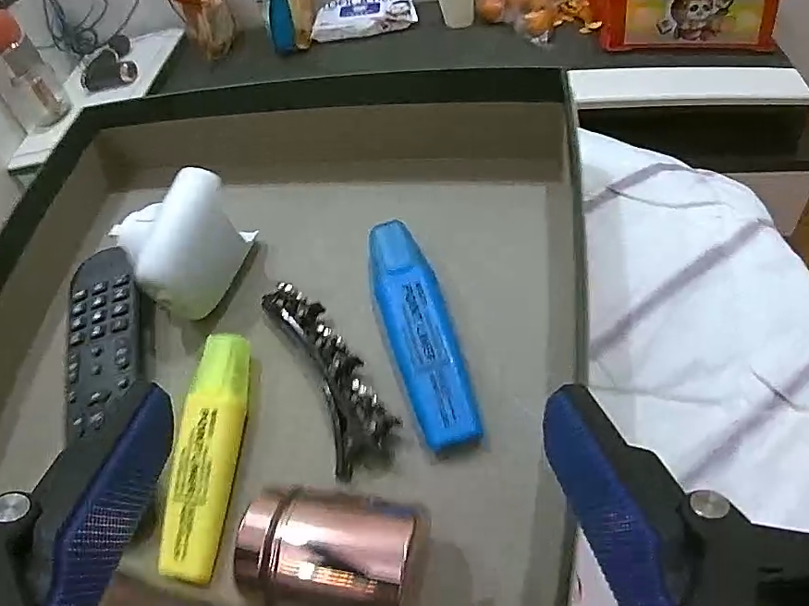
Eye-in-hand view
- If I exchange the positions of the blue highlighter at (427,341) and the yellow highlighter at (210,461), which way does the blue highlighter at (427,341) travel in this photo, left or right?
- left
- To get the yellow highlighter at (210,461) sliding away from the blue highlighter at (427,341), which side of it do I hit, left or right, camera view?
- right
